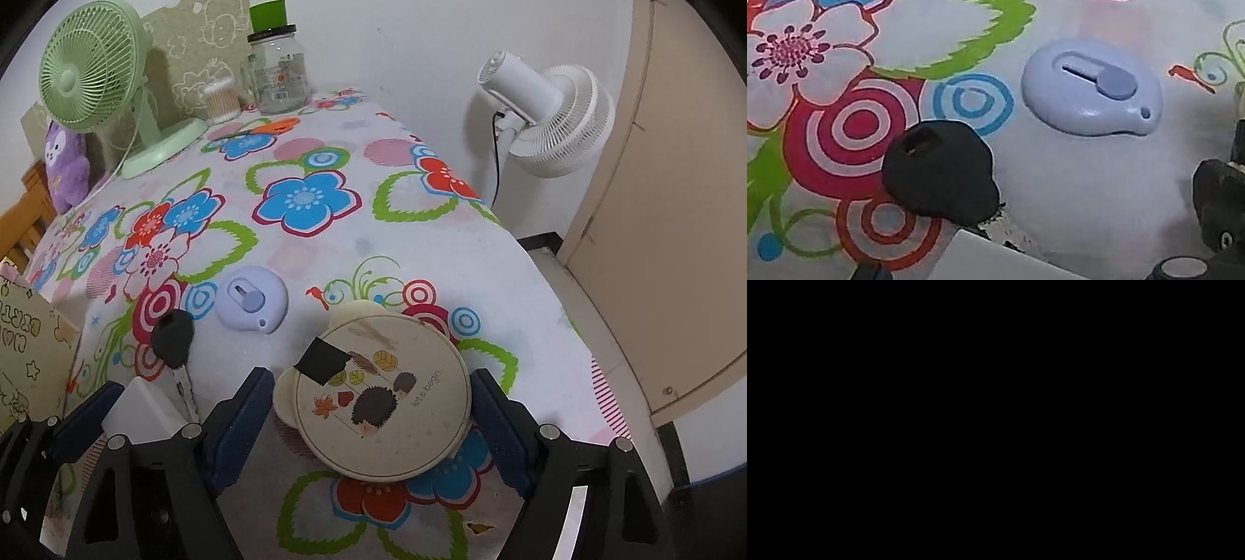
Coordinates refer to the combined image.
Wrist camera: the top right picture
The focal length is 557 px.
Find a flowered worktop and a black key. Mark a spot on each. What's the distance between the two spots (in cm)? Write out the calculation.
Flowered worktop: pixel (1052, 6), depth ~ 21.1 cm
Black key: pixel (943, 171), depth ~ 15.8 cm
Offset across the image ~ 7.0 cm
Depth offset = 21.1 - 15.8 = 5.3 cm
Total distance = sqrt(offset across the image**2 + depth offset**2) = sqrt(7.0**2 + 5.3**2) = 8.8 cm
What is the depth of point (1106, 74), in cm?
17.0
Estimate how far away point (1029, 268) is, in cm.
11.2
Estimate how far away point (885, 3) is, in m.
0.218
